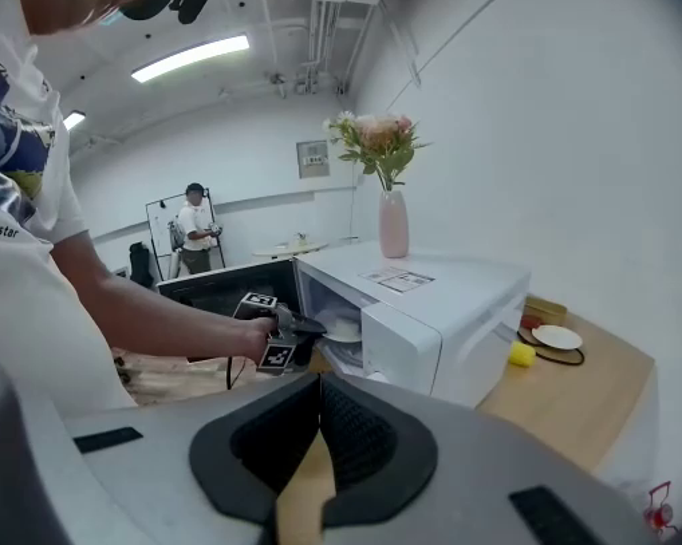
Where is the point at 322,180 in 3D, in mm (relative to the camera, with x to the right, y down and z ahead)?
(-276, -1447, 2992)

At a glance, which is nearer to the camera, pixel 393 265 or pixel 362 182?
pixel 393 265

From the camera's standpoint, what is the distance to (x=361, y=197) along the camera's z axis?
9.915 ft

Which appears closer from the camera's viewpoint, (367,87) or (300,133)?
(367,87)

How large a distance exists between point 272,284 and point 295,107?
11.006ft

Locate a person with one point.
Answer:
(198, 230)

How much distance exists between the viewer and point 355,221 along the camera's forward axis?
3278 millimetres

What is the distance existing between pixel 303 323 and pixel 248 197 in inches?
118.12

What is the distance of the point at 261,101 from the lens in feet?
7.94

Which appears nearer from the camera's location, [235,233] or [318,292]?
[318,292]

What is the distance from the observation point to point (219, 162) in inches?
99.52

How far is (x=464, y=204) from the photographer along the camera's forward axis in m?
1.13

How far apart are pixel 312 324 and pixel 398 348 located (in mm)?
284

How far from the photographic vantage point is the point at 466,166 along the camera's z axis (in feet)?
3.38

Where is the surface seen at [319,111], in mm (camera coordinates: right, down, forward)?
(-287, -2527, 2677)

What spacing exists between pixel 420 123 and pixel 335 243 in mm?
2186

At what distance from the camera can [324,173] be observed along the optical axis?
9.761 feet

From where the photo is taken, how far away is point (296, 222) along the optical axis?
10.099 ft
